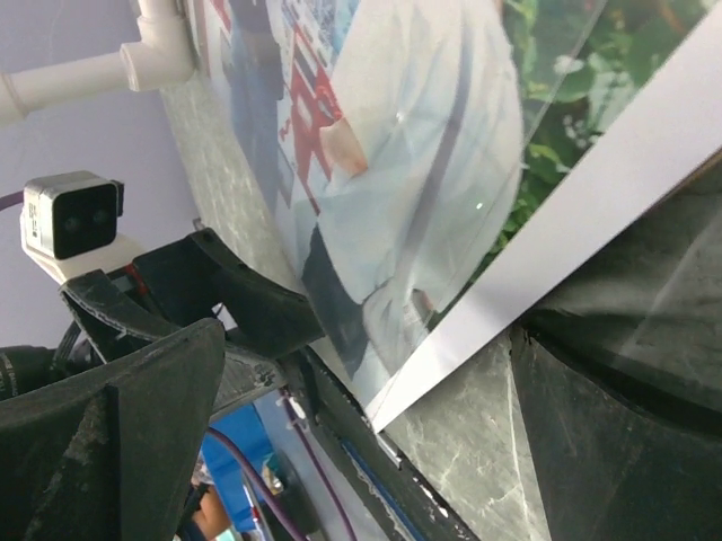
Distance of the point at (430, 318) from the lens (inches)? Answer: ~6.3in
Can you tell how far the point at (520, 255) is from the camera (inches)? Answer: ~4.3in
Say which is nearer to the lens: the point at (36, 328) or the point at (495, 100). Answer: the point at (495, 100)
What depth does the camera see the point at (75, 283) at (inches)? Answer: ~10.1in
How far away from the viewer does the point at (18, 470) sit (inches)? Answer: ~2.7in
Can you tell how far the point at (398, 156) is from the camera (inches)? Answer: ~5.6in
